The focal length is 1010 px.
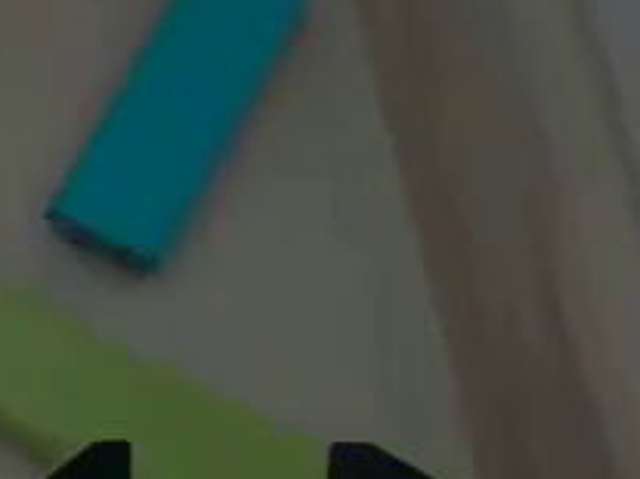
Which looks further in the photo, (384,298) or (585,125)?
(585,125)

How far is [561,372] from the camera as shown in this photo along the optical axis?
8.39 inches

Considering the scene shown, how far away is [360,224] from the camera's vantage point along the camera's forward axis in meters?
0.22

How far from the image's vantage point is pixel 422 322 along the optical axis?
0.21m

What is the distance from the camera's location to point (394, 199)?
0.720 ft

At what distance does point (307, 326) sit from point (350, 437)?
0.079 ft

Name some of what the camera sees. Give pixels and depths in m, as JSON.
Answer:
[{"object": "cyan block", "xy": [183, 140], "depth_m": 0.202}, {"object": "yellow-green block", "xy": [208, 458], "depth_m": 0.180}]

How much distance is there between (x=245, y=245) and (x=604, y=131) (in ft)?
0.27

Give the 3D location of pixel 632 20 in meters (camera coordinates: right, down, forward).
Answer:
(0.068, -0.049, 0.246)

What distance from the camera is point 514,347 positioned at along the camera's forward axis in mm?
213

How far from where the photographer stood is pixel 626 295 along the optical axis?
22.2 centimetres

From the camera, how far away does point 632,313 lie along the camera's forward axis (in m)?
0.22

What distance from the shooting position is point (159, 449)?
0.585ft

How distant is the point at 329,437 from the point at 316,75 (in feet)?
0.26

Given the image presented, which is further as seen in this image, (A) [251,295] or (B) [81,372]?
(A) [251,295]

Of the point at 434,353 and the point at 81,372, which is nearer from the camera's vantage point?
the point at 81,372

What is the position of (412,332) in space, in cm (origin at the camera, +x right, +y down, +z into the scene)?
(1.8, 1.9, 21.0)

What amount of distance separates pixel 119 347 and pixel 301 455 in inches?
1.55
